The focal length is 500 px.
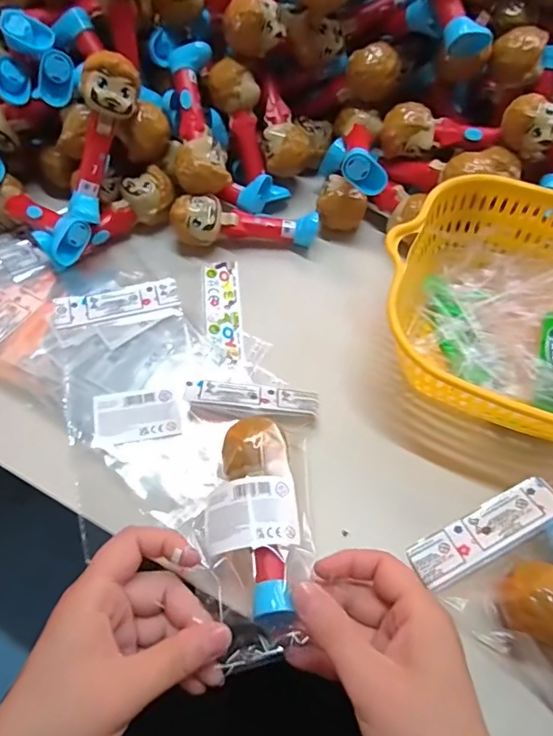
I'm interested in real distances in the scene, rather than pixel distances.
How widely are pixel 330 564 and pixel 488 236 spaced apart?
0.300 meters

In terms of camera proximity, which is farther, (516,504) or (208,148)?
(208,148)

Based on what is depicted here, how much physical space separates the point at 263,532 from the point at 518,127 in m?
0.380

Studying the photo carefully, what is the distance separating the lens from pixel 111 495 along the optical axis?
342 mm

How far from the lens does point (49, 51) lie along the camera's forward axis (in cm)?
39.6

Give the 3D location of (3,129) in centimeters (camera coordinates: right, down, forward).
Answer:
(-22.9, -20.0, 42.0)

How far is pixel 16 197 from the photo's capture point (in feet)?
1.420

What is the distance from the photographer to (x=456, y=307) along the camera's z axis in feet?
1.318

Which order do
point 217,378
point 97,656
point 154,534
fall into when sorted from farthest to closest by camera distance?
point 217,378 > point 154,534 > point 97,656

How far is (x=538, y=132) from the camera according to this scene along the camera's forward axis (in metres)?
0.409

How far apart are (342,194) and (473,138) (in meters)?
0.128

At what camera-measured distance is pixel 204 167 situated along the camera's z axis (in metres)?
0.412

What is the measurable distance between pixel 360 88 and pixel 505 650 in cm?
44.5

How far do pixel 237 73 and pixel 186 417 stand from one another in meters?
0.296

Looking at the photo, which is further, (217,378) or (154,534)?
(217,378)

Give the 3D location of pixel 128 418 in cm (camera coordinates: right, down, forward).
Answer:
(-10.7, 3.6, 36.2)

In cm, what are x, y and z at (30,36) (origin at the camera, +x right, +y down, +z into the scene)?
(-19.7, -26.5, 40.1)

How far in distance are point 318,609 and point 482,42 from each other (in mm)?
449

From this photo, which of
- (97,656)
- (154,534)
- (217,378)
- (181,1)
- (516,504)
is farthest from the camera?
(181,1)

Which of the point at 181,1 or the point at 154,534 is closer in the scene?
the point at 154,534

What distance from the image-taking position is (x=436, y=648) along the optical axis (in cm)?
25.2

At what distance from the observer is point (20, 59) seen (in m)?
0.410

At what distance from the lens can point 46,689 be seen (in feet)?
0.783
